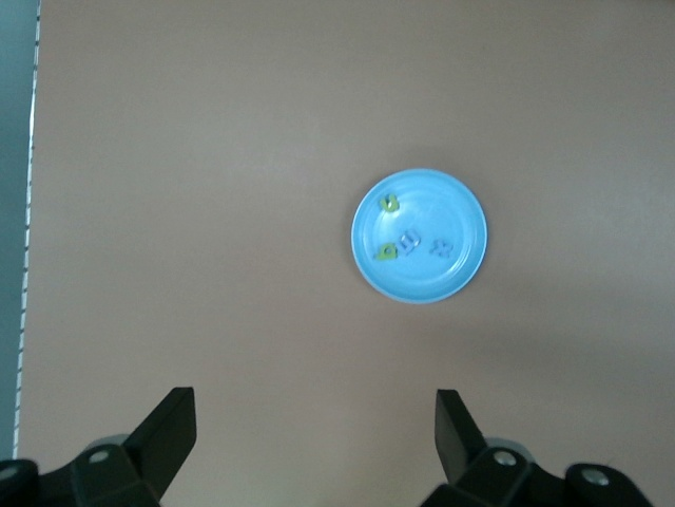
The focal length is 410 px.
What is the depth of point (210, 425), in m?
0.728
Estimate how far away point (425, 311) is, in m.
0.649
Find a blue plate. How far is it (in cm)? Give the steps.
Location: (418, 227)
Edges: (351, 236), (486, 236)
Apparent size = 486 - 351 = 135 px
Real size ≈ 20.0 cm
Depth = focal length × real size / apparent size = 410 × 20.0 / 135 = 60.7 cm
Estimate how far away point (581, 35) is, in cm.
57.6
